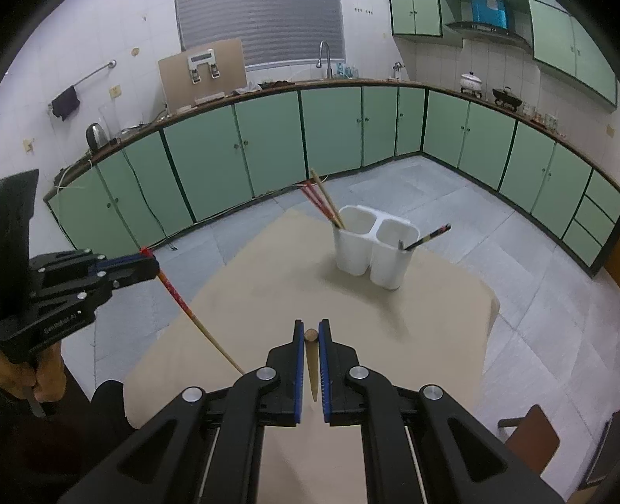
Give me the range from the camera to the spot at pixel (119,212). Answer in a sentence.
It's about 1115 mm away.
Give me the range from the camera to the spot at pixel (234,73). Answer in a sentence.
It's about 1188 mm away.
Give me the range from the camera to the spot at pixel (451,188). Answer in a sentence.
It's about 1711 mm away.
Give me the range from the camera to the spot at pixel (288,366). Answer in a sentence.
It's about 81 mm away.
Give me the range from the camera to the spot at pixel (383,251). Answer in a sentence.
It's about 386 mm away.
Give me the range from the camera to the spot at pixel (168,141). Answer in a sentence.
It's about 1083 mm away.
